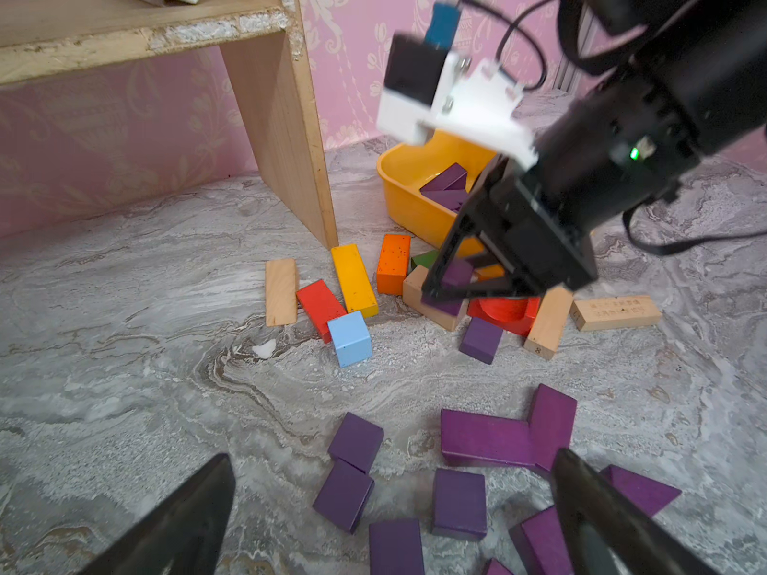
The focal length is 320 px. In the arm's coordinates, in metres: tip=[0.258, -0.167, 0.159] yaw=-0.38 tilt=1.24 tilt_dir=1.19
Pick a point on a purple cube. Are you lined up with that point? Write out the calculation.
Purple cube: at (459, 489)
Spot straight below the gripper: (392, 538)
Error right in the picture ≈ 0.041 m
Error up in the picture ≈ 0.023 m
Picture right, in the arm's axes = (cos(yaw), sin(yaw)) = (cos(-0.38), sin(-0.38)) = (0.929, -0.371)
Picture up, in the arm's axes = (-sin(yaw), cos(yaw)) = (0.371, 0.929)
Move = error right · picture right + error up · picture up = 0.041 · (0.929, -0.371) + 0.023 · (0.371, 0.929) = (0.047, 0.006) m
New position = tip + move = (0.258, -0.167) + (0.047, 0.006) = (0.305, -0.161) m
Distance to move = √(0.047² + 0.006²) = 0.047 m
Lined up (within 0.02 m)? 0.047 ≥ 0.02, so no
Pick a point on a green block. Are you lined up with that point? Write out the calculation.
Green block: at (418, 260)
Spot straight below the gripper: (392, 538)
Error right in the picture ≈ 0.027 m
Error up in the picture ≈ 0.231 m
Picture right, in the arm's axes = (cos(yaw), sin(yaw)) = (cos(-0.38), sin(-0.38)) = (0.929, -0.371)
Picture up, in the arm's axes = (-sin(yaw), cos(yaw)) = (0.371, 0.929)
Move = error right · picture right + error up · picture up = 0.027 · (0.929, -0.371) + 0.231 · (0.371, 0.929) = (0.111, 0.205) m
New position = tip + move = (0.258, -0.167) + (0.111, 0.205) = (0.369, 0.038) m
Distance to move = √(0.111² + 0.205²) = 0.233 m
Lined up (within 0.02 m)? 0.233 ≥ 0.02, so no
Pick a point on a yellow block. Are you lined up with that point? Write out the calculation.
Yellow block: at (360, 300)
Spot straight below the gripper: (392, 538)
Error right in the picture ≈ -0.031 m
Error up in the picture ≈ 0.177 m
Picture right, in the arm's axes = (cos(yaw), sin(yaw)) = (cos(-0.38), sin(-0.38)) = (0.929, -0.371)
Picture up, in the arm's axes = (-sin(yaw), cos(yaw)) = (0.371, 0.929)
Move = error right · picture right + error up · picture up = -0.031 · (0.929, -0.371) + 0.177 · (0.371, 0.929) = (0.037, 0.176) m
New position = tip + move = (0.258, -0.167) + (0.037, 0.176) = (0.295, 0.009) m
Distance to move = √(0.037² + 0.176²) = 0.180 m
Lined up (within 0.02 m)? 0.180 ≥ 0.02, so no
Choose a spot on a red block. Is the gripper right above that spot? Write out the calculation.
Red block: at (316, 296)
Spot straight below the gripper: (392, 538)
Error right in the picture ≈ -0.075 m
Error up in the picture ≈ 0.183 m
Picture right, in the arm's axes = (cos(yaw), sin(yaw)) = (cos(-0.38), sin(-0.38)) = (0.929, -0.371)
Picture up, in the arm's axes = (-sin(yaw), cos(yaw)) = (0.371, 0.929)
Move = error right · picture right + error up · picture up = -0.075 · (0.929, -0.371) + 0.183 · (0.371, 0.929) = (-0.002, 0.198) m
New position = tip + move = (0.258, -0.167) + (-0.002, 0.198) = (0.256, 0.031) m
Distance to move = √((-0.002)² + 0.198²) = 0.198 m
Lined up (within 0.02 m)? 0.198 ≥ 0.02, so no
